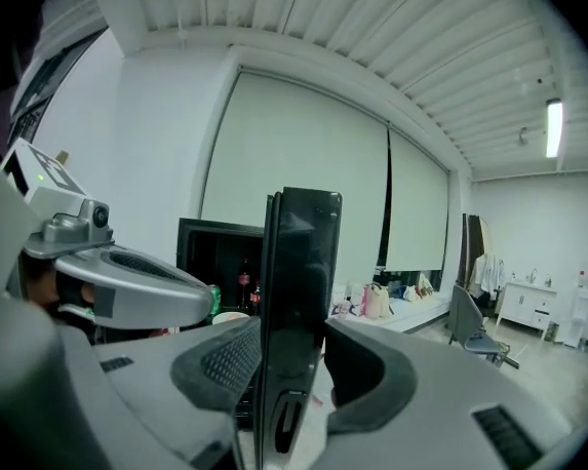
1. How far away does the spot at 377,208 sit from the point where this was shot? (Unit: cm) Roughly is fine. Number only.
162
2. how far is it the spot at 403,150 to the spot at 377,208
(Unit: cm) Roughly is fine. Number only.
105
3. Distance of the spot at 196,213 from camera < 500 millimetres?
No.
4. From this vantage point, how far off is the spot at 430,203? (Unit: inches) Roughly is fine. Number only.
77
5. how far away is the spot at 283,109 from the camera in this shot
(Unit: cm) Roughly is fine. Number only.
124
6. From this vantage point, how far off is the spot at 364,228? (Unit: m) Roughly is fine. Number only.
1.58
